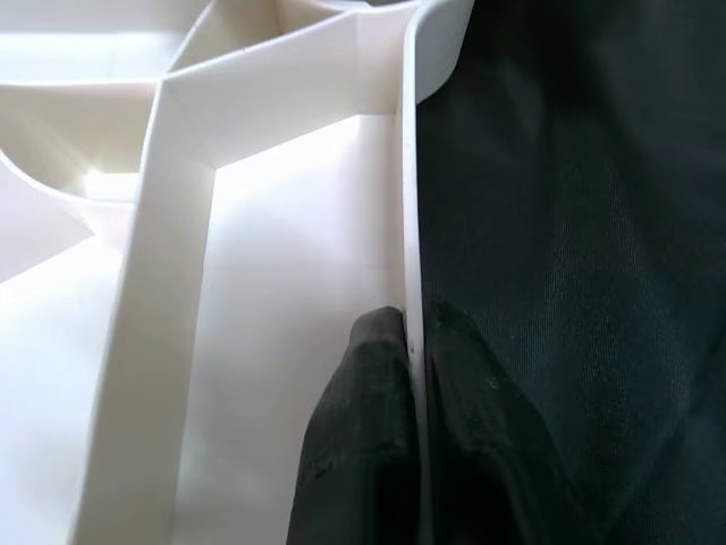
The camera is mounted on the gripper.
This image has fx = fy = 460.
Measured from the camera, the spot at pixel column 176, row 393 is one hundred eighteen millimetres away.
The vector from the spot at pixel column 458, row 359 to the spot at pixel column 239, row 125 has a length of one hundred eight millimetres.
Between the spot at pixel column 575, row 144 and the spot at pixel column 580, row 340, the greater distance from the camera belongs to the spot at pixel column 575, row 144.
The distance between the lens and the spot at pixel column 458, row 359 is sixty-nine millimetres.
Between the spot at pixel column 239, row 125 and the spot at pixel column 428, row 316, the one closer to the camera is the spot at pixel column 428, row 316.
Measured in 3D, the distance from the spot at pixel column 428, row 316 to the spot at pixel column 575, row 144 is one hundred nineteen millimetres.
In the real scene, the spot at pixel column 143, row 209 and the spot at pixel column 176, row 393 are separated by forty-eight millimetres, point to point.
The depth of the spot at pixel column 143, row 209 is one hundred sixteen millimetres.
